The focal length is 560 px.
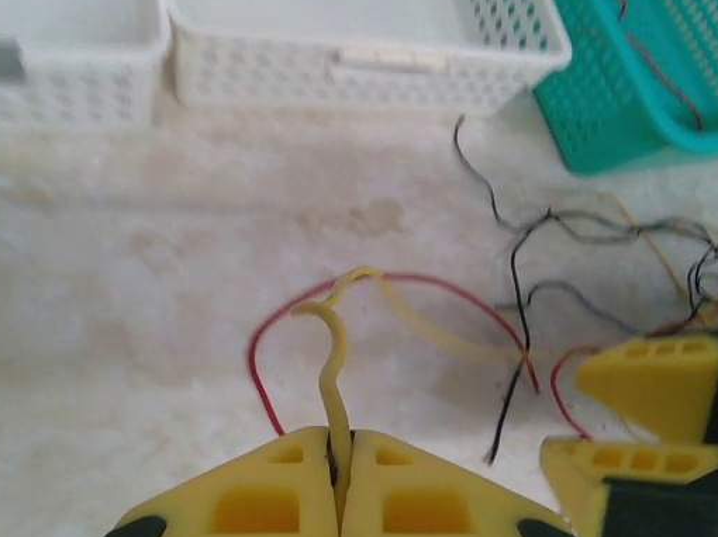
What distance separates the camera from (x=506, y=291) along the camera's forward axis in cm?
37.9

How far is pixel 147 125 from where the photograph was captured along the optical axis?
32.3cm

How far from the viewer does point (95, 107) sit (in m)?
0.287

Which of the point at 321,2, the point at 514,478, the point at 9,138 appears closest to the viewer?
the point at 9,138

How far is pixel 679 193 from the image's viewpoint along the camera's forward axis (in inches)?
18.87

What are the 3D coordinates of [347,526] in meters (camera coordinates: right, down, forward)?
(-0.001, 0.030, 0.064)

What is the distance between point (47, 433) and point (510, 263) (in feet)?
0.974

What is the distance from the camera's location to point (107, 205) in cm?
30.4

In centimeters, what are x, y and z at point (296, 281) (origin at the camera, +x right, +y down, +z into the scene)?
(-3.7, 0.8, 32.8)

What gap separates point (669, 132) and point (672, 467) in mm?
217

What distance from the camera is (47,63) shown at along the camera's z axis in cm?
23.5

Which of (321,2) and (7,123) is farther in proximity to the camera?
(321,2)

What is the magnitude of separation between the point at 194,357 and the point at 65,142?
145 millimetres

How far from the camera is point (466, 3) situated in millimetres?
450

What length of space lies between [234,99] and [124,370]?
17.6cm

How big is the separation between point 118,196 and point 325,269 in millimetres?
127

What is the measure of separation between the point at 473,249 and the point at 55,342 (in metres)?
0.260

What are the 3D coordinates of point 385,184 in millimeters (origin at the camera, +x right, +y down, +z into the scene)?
(17, -57, 375)

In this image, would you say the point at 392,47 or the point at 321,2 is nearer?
the point at 392,47

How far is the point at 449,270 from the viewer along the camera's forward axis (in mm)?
369

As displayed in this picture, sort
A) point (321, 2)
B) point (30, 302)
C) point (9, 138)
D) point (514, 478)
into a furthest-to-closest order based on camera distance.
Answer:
point (321, 2) > point (514, 478) > point (9, 138) > point (30, 302)

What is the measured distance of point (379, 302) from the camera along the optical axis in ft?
1.123

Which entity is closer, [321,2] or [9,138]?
[9,138]
